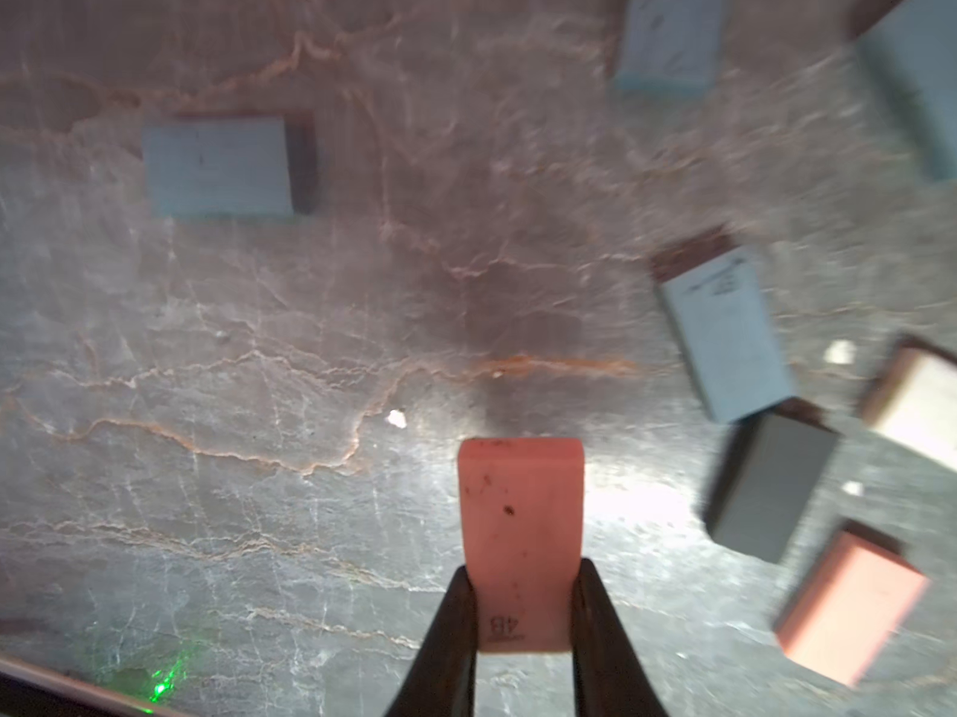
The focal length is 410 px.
To keep the white eraser at pixel (x=936, y=406) in the shot while discarding one half, right or left, which half goes?
left
In a Cartesian frame with y pointing up over the image, would subtracting the y of the pale blue eraser at pixel (x=956, y=72) from the y of the pink eraser at pixel (x=863, y=589) give a negative or positive number?
negative
